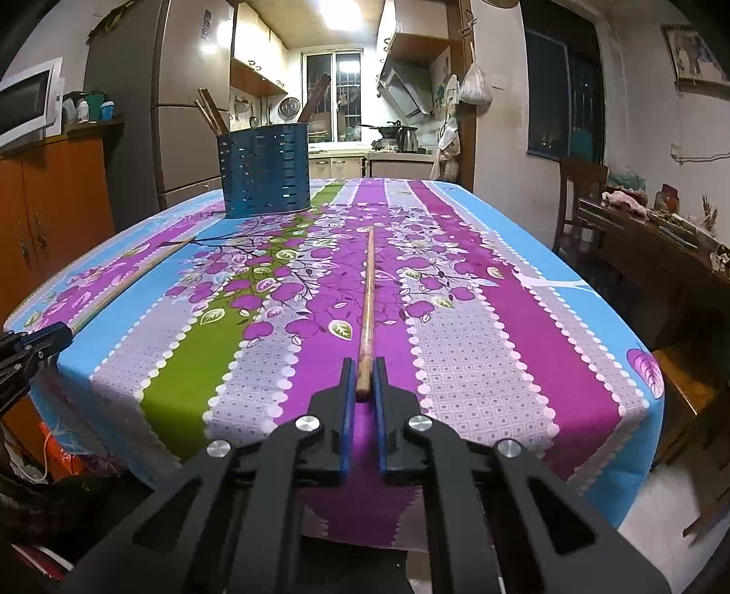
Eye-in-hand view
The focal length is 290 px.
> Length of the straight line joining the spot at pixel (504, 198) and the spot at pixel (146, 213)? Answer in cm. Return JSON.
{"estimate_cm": 181}
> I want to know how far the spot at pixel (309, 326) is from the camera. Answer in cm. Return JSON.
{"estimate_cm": 17}
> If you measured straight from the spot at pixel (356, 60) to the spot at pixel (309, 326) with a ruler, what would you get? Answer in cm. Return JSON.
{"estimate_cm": 397}
